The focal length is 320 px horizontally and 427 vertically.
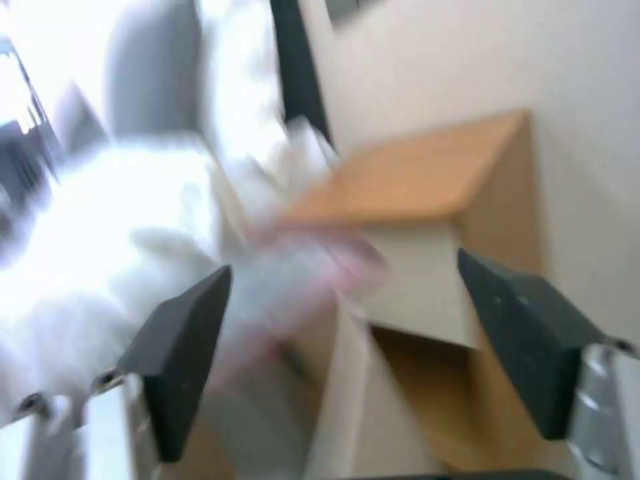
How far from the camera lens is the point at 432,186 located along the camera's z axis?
0.464 meters

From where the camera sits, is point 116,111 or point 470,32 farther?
point 116,111

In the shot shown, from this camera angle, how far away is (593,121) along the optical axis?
0.536m

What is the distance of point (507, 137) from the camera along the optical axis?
50.6 cm

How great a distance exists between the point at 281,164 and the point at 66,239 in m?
0.421

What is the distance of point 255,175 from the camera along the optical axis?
736 millimetres

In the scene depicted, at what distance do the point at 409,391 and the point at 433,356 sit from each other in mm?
96

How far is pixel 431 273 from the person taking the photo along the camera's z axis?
1.486 feet

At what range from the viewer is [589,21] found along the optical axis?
499 millimetres

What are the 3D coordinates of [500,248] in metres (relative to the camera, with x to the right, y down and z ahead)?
(0.268, 0.008, 0.482)

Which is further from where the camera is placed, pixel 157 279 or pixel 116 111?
pixel 116 111

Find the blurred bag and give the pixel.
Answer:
[300, 280]

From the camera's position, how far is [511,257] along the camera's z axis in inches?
20.32

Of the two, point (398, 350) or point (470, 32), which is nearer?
point (470, 32)

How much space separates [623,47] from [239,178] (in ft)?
2.271

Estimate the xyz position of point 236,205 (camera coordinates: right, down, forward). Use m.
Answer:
(-0.139, -0.044, 0.537)

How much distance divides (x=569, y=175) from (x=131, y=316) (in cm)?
78.1

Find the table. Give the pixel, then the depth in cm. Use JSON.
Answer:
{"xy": [413, 174], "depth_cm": 53.3}

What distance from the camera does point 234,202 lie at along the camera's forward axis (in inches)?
20.84
